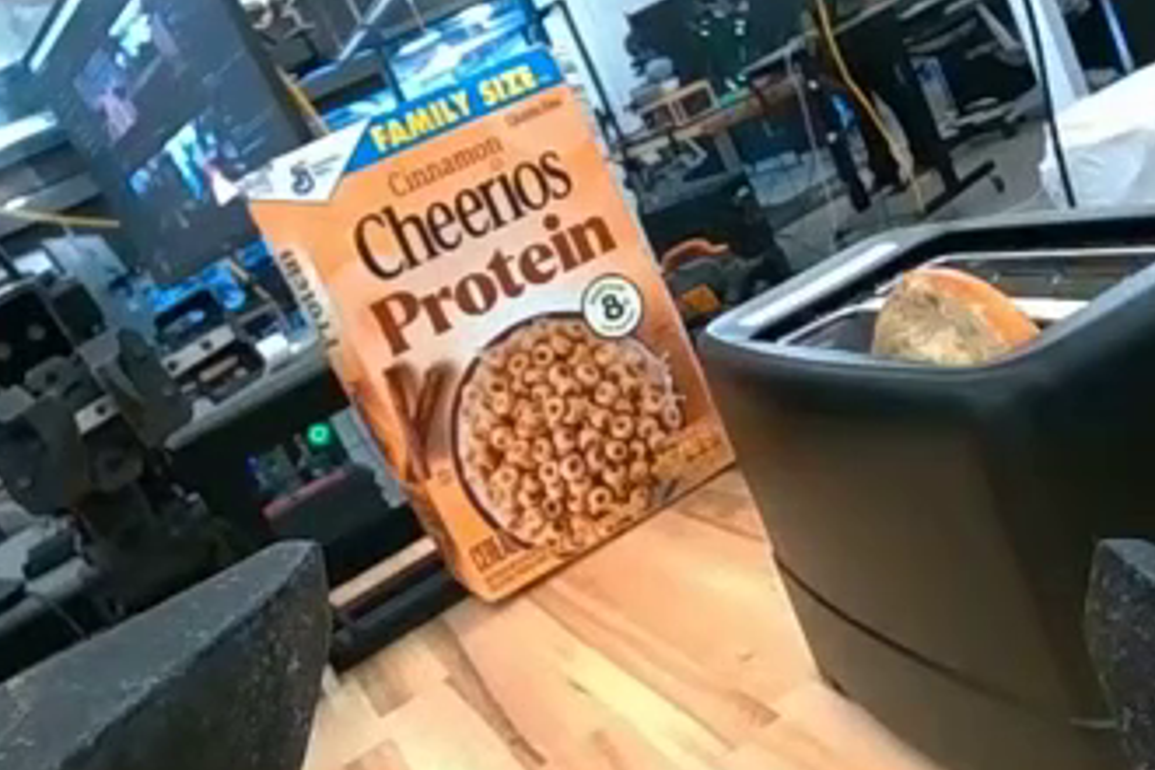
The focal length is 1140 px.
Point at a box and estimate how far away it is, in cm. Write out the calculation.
Location: (449, 225)
Edge pixels: (390, 113), (620, 529)
Apparent size = √((620 − 390)² + (529 − 113)²) = 475 px
Actual size ≈ 29.4 cm
Distance = focal length × actual size ÷ apparent size = 1140 × 29.4 ÷ 475 = 70.6 cm
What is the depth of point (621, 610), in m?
0.645
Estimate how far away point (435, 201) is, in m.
0.685
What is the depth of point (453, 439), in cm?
68.8
